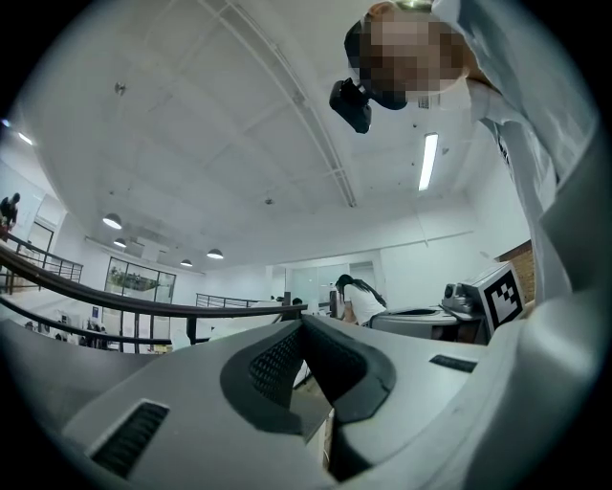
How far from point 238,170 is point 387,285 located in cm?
435.1

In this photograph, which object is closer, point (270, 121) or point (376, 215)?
point (270, 121)

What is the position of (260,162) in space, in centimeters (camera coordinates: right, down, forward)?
(-93.7, -168.2, 264.0)

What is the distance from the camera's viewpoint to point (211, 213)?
411.2cm

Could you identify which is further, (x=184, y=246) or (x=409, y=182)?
(x=184, y=246)

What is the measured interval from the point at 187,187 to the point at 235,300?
13.691 ft

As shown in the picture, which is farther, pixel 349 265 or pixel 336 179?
pixel 349 265

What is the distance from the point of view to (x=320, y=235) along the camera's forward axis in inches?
155.96

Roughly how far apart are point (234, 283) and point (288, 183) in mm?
4429

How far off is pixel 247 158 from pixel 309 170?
1.330 metres

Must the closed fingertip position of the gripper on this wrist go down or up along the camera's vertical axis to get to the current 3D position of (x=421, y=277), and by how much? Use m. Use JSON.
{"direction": "down", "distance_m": 0.709}

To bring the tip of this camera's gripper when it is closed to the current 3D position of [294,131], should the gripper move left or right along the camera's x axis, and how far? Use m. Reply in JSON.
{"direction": "left", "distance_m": 0.223}

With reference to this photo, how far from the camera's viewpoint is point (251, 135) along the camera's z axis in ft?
6.938

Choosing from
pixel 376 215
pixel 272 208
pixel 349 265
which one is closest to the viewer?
pixel 376 215

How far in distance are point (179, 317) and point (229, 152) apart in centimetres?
294.2

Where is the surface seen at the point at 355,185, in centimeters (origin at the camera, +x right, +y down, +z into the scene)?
(110.8, -135.6, 306.4)

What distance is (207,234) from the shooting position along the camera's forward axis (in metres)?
5.204

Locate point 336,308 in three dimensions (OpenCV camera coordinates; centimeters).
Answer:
(69.0, 149.9, 317.7)

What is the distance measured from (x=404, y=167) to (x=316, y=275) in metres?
4.654

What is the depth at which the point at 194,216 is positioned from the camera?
4.073 meters

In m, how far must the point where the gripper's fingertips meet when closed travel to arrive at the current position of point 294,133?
2.841

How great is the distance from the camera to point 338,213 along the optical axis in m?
3.896

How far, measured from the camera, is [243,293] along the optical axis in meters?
5.075

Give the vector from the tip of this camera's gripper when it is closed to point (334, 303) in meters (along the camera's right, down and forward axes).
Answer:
(0.642, 1.345, 3.120)

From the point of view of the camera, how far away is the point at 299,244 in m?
4.184

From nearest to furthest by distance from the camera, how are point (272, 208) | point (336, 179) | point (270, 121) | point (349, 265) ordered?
point (270, 121) → point (336, 179) → point (272, 208) → point (349, 265)

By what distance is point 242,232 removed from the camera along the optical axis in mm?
5289
